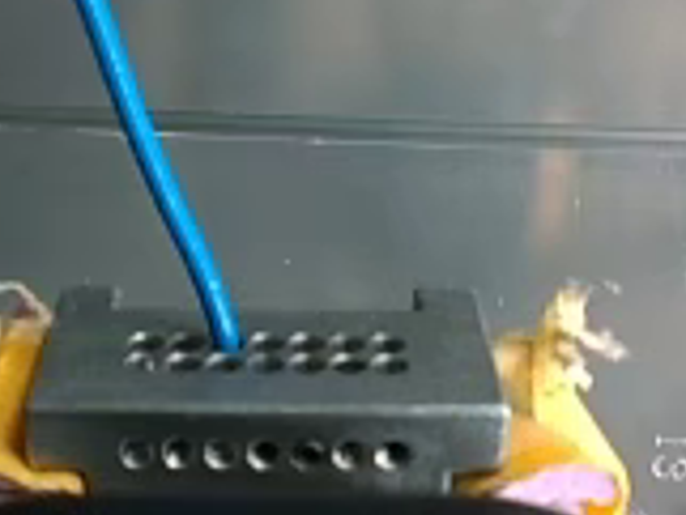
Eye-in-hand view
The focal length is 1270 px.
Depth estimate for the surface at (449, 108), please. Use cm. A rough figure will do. about 21 cm
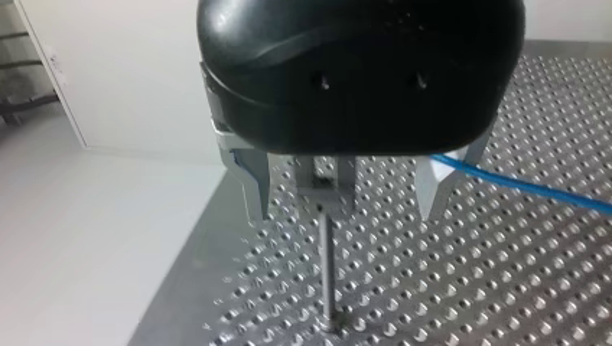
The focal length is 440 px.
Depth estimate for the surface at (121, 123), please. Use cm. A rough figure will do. about 158 cm
